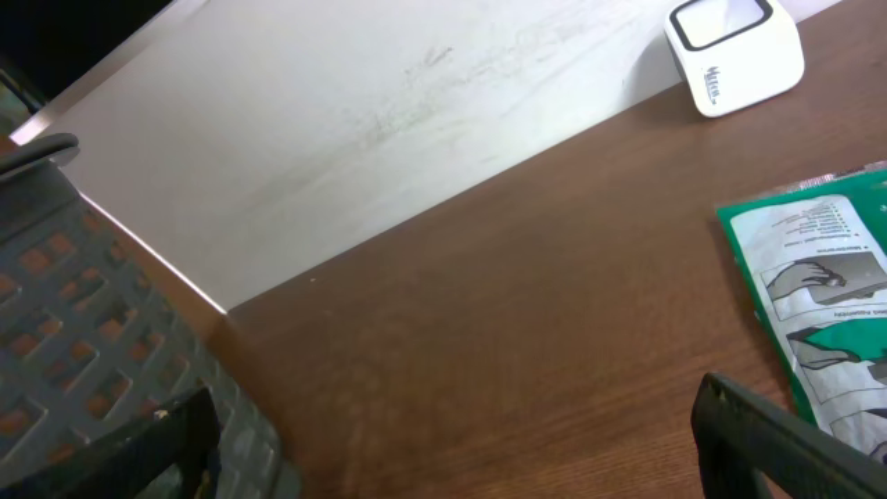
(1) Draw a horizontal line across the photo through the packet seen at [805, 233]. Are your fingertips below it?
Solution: yes
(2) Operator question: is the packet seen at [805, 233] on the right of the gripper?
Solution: yes
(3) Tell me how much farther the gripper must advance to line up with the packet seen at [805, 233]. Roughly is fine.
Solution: 7 in
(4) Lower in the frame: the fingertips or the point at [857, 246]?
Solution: the fingertips
